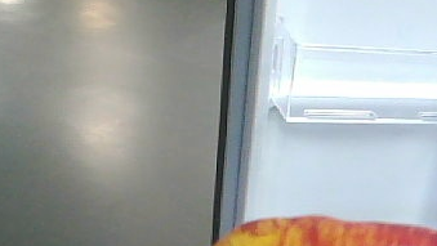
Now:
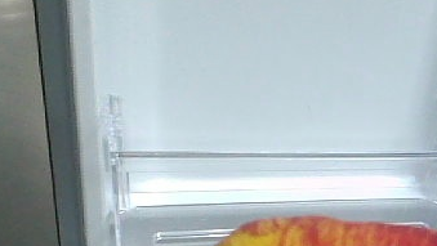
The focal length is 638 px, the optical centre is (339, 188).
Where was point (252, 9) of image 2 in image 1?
out of view
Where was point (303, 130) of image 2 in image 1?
[396, 47]
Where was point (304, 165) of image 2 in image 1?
[397, 72]
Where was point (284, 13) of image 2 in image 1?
out of view
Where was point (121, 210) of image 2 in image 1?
[285, 94]
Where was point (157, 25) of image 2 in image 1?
out of view
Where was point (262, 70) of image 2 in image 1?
[373, 2]
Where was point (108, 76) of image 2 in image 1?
[280, 2]
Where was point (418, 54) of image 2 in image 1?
out of view
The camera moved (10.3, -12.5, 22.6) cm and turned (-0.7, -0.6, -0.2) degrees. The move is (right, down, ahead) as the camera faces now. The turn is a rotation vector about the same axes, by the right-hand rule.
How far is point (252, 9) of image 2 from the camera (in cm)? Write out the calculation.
Match in image 1: out of view, so can't triangulate
Estimated depth ≈ 44.6 cm
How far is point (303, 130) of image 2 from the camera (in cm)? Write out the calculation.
Match in image 1: (396, 47)
Lens distortion: small
With the camera's turn undone = (396, 47) rotated by (0.7, 0.6, 0.2) degrees = (403, 39)
Parallax in x = 403 - 303 = 100 px
Pixels from centre = 403 - 339 = 64 px
Depth = (focal length × move right - pixels from centre × move ahead) / parallax = (638 × 10.3 - 64 × 22.6) / 100 = (6571.4 - 1446.4) / 100 = 5125 / 100 = 51.2 cm
